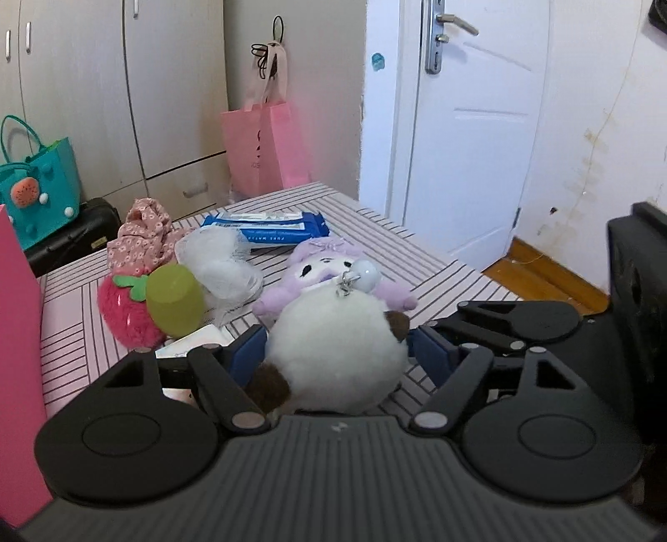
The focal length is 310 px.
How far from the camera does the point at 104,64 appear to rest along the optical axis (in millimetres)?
576

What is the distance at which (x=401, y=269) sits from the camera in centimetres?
28.2

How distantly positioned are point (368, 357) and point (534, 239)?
1500mm

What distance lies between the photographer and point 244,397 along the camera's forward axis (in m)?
0.07

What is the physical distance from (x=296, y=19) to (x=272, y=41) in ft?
0.31

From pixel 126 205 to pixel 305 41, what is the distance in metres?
0.75

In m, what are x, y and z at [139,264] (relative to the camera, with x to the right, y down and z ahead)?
(-0.160, 0.005, 0.215)

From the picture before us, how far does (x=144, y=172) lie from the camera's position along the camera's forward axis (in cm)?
85.1

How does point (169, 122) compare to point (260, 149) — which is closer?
point (260, 149)

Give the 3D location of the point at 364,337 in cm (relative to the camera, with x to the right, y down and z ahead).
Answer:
(1.2, 3.5, 13.5)

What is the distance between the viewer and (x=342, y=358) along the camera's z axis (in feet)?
0.42

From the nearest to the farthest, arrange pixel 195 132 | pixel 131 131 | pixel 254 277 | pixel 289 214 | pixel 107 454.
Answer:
1. pixel 107 454
2. pixel 254 277
3. pixel 289 214
4. pixel 131 131
5. pixel 195 132

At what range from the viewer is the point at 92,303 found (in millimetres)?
225

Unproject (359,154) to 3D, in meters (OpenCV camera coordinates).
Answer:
(0.045, -0.207, 0.603)

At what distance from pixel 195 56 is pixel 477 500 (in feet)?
3.71

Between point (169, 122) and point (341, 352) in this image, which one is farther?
point (169, 122)

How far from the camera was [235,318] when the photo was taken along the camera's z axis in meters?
0.23

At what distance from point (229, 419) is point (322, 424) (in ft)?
0.07

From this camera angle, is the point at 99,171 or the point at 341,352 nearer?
the point at 341,352

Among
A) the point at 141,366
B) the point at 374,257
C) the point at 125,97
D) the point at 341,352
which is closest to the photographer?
the point at 141,366

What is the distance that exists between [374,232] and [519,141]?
992mm

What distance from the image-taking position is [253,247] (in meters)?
0.28

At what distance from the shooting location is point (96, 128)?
2.167 feet
